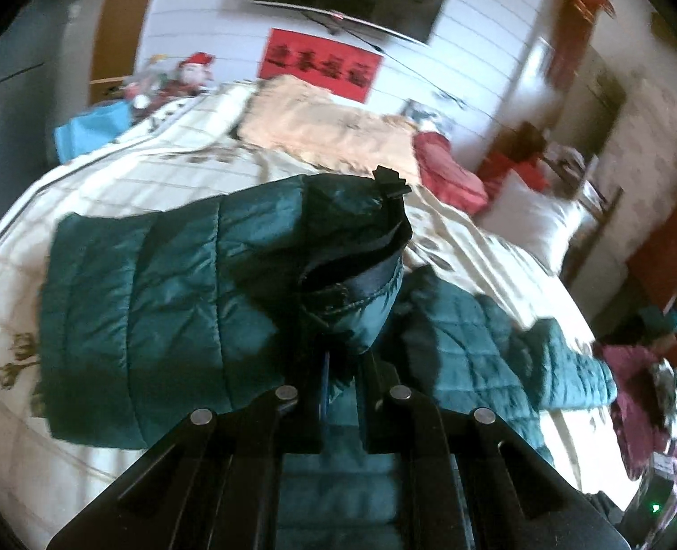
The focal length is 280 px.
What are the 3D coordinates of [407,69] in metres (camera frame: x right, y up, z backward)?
(0.291, 0.874, -0.903)

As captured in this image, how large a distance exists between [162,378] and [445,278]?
0.47 meters

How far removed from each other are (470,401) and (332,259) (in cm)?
27.7

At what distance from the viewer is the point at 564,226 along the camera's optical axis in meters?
0.76

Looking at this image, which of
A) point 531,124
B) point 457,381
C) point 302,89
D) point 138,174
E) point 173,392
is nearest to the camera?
point 173,392

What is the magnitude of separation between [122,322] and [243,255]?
6.7cm

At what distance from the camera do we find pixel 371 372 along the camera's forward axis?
0.290 ft

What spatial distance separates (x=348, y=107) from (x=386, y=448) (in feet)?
3.74

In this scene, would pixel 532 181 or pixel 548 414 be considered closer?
pixel 548 414

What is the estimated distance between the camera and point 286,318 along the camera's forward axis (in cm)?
11.8

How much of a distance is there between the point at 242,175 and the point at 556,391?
0.70m

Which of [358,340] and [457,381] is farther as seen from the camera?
[457,381]

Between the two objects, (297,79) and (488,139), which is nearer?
(297,79)

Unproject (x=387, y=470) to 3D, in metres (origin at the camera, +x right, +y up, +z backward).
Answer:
(0.042, -0.167, -0.188)

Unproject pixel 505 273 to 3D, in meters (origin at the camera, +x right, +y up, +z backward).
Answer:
(0.405, 0.004, -0.577)

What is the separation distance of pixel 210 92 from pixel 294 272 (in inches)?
40.14

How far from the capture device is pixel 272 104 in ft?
2.59

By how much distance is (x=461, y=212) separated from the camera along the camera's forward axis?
0.93m

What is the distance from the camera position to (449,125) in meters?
1.06

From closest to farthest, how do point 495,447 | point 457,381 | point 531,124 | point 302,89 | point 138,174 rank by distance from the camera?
point 495,447 < point 457,381 < point 138,174 < point 302,89 < point 531,124

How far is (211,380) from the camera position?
3.92 inches

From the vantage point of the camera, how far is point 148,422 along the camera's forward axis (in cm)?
8.3

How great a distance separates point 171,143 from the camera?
0.60 m
